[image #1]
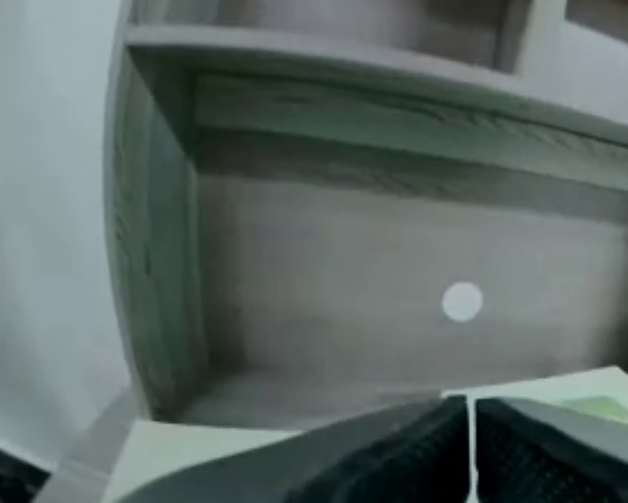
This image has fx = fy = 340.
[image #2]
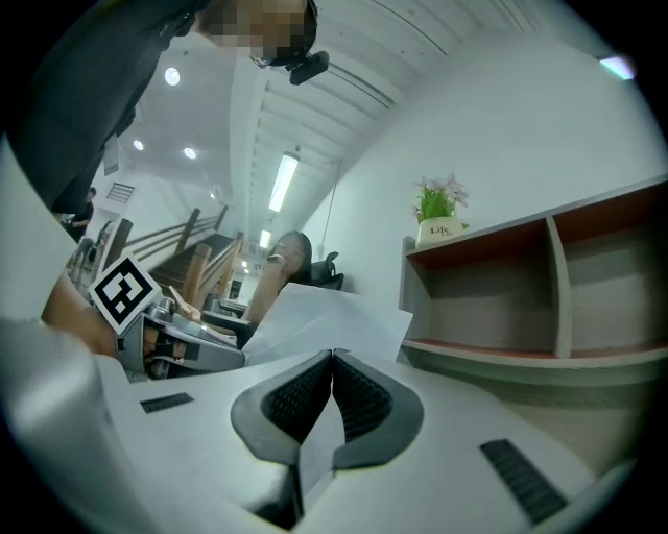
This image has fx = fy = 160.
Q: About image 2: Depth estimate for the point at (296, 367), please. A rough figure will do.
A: It's 0.08 metres away.
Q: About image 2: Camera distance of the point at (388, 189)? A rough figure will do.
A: About 0.80 metres from the camera.
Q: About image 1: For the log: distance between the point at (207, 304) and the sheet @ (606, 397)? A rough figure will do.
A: That's roughly 0.47 metres.
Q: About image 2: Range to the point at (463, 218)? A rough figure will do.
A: I'd say 0.38 metres.
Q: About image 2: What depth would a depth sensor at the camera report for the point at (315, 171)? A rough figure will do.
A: Around 2.25 metres.
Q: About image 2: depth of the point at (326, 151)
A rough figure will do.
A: Maybe 1.89 metres.
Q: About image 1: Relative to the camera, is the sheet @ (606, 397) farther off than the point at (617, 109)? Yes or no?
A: yes
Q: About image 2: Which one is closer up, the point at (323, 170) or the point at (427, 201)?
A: The point at (427, 201), I think.
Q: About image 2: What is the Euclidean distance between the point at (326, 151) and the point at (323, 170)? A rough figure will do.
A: That's roughly 0.35 metres.
